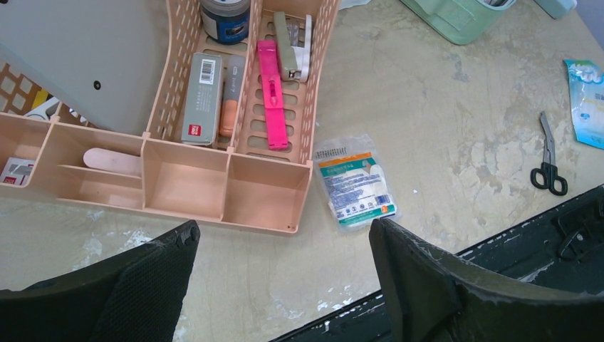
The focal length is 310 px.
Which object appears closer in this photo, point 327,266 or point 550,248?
point 327,266

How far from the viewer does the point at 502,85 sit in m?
0.518

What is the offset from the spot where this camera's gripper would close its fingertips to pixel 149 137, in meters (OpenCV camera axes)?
(-0.142, -0.060, 0.143)

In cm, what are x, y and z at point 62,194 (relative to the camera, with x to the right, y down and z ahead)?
(-24.5, 2.0, 30.3)

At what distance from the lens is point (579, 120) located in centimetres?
52.4

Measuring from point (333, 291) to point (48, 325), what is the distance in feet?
1.093

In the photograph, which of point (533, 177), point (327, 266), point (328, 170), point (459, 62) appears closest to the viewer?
point (327, 266)

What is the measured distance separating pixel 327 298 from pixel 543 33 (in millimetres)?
636

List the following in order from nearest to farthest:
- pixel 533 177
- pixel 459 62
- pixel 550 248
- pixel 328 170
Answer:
pixel 328 170 < pixel 550 248 < pixel 533 177 < pixel 459 62

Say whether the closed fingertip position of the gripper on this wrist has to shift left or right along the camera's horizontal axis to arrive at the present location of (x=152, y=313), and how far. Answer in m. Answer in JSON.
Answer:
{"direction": "left", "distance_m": 0.045}

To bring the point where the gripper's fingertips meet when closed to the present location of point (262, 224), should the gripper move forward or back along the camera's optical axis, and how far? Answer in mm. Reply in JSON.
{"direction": "forward", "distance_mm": 219}

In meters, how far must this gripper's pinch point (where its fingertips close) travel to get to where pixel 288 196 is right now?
0.236

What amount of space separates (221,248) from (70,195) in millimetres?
166

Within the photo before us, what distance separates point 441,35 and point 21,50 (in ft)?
1.817

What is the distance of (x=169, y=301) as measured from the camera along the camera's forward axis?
0.383 feet

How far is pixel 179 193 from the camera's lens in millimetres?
338

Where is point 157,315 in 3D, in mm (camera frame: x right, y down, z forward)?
(-52, 50, 107)

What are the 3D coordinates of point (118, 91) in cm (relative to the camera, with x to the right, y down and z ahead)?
(-17.8, -7.8, 28.7)

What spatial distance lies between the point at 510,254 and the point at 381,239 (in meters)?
0.382

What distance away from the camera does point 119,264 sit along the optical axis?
0.090 m

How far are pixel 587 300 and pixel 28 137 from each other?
426 mm

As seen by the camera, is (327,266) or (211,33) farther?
(211,33)

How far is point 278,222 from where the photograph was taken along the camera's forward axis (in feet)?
1.221

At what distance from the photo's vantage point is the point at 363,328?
1.169 feet

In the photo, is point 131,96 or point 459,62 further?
point 459,62

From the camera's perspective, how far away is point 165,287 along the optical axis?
0.113 meters

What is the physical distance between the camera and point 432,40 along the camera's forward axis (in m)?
0.516
